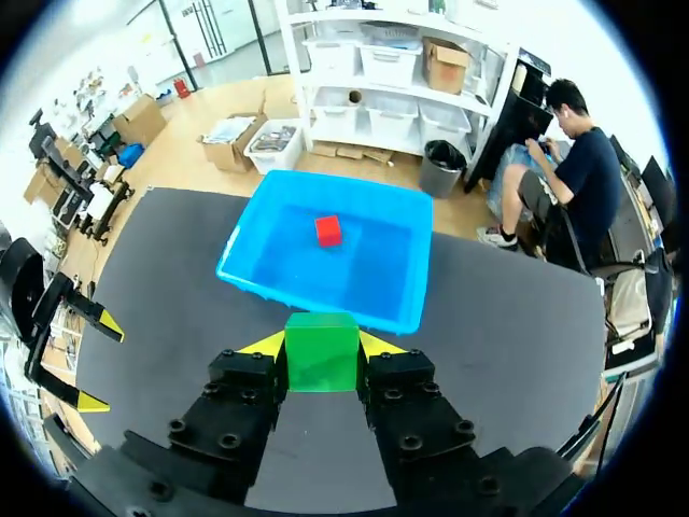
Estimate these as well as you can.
### Is the green cube located at (322, 351) nearer to the point the photo was taken from than the spot at (204, 253)?
yep

### Which of the spot at (269, 152) and the spot at (361, 259) is at the greater distance from the camera?
the spot at (269, 152)

### Along the viewing direction, how far away is the spot at (369, 225)?
0.322 meters

### dist the spot at (465, 391) to the green cube located at (322, 351)?
0.241 meters

### Relative to the spot at (465, 391), how far back does the spot at (299, 235) sit?
0.119 meters

### How far is the spot at (299, 235) from the spot at (361, 259)?
0.095 meters

### What's the camera depth reading for the spot at (454, 368)?
0.224 meters

